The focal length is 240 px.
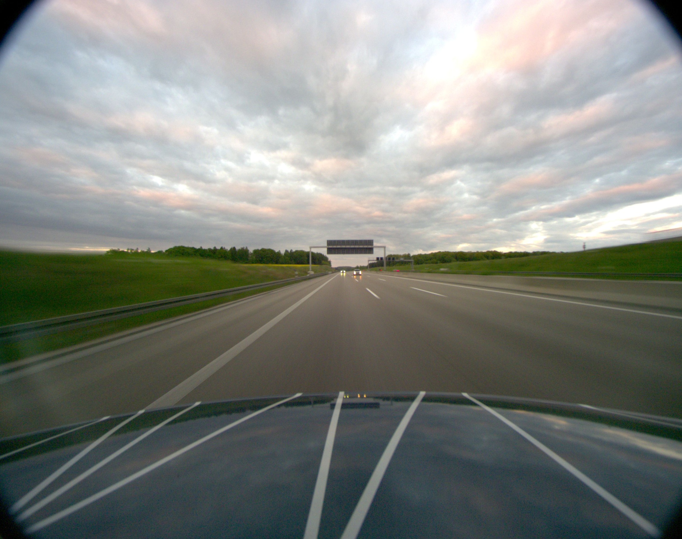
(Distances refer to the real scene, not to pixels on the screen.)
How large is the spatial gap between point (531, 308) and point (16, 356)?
1444cm

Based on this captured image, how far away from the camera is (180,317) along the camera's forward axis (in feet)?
29.1

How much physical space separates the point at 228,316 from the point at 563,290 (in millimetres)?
14768

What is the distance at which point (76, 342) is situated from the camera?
18.5 ft

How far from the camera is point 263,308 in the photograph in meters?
10.9

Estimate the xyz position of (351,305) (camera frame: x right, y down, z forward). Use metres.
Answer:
(0.39, 1.52, 10.87)

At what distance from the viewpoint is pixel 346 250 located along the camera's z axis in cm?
6690

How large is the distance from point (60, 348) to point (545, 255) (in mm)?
58083

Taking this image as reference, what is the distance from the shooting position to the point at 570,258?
3764 centimetres

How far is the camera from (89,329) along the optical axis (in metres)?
5.20

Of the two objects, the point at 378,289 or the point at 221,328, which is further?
the point at 378,289

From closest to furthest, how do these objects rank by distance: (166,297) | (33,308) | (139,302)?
(33,308) → (139,302) → (166,297)

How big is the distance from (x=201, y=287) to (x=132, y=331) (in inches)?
302

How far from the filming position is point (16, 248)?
334 inches

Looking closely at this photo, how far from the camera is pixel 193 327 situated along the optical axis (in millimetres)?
7409

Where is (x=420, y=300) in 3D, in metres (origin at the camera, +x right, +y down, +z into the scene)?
(3.84, 1.42, 11.82)

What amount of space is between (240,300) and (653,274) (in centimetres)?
3498

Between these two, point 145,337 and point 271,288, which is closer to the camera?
point 145,337

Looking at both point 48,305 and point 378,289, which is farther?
point 378,289

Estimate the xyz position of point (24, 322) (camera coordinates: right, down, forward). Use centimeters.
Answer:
(-834, 133, 628)

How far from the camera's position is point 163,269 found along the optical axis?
45.4 ft

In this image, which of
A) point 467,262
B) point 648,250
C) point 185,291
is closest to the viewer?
point 185,291

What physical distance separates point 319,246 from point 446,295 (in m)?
54.5
